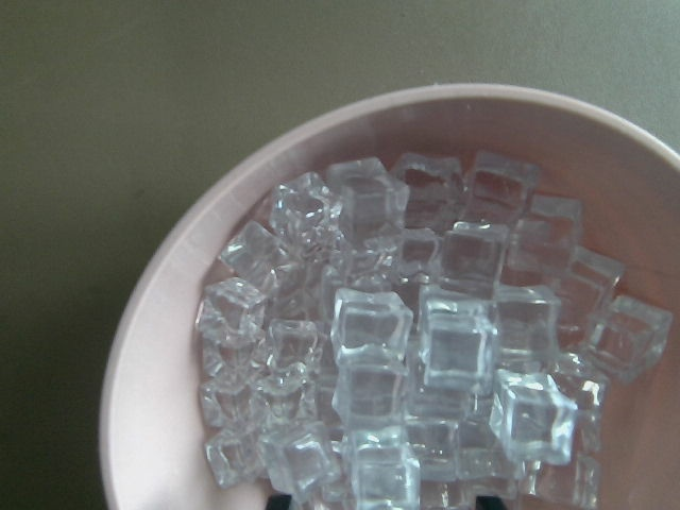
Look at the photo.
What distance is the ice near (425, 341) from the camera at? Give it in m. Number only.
0.171

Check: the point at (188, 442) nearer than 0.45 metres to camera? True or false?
True

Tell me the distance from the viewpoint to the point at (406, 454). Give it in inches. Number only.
7.3

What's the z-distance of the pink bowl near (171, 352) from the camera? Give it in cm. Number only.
16.9

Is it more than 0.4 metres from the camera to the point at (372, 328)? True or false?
False

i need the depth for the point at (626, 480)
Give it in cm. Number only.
19.2

